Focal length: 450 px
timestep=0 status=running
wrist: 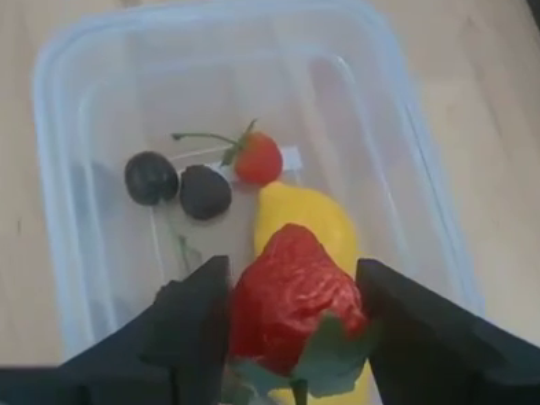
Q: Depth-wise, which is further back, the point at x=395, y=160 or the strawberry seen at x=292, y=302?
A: point at x=395, y=160
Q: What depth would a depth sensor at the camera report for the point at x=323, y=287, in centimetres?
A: 9.3
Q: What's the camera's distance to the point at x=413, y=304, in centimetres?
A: 8.3
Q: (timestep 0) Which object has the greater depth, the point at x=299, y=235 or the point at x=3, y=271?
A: point at x=3, y=271
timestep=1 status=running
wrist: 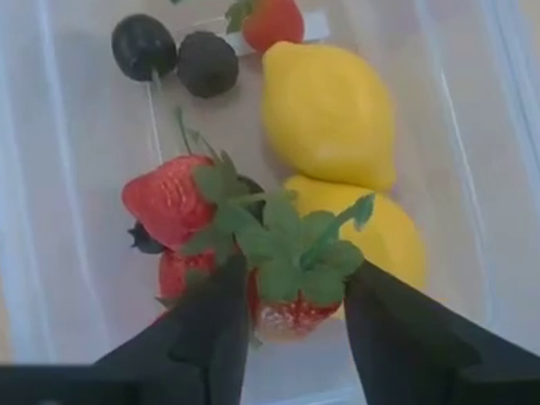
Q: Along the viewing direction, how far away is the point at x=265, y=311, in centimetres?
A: 10.1
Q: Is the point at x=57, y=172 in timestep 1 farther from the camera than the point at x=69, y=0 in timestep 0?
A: No
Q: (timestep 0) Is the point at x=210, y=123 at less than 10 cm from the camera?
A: No
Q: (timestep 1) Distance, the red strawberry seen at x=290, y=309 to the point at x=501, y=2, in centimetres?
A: 17.4
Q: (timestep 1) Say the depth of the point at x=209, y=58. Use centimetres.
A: 17.0
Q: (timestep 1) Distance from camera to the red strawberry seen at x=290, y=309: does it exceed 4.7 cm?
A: Yes
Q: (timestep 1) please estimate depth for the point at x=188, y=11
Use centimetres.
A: 19.4
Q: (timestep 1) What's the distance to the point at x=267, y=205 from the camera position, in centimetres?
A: 12.0
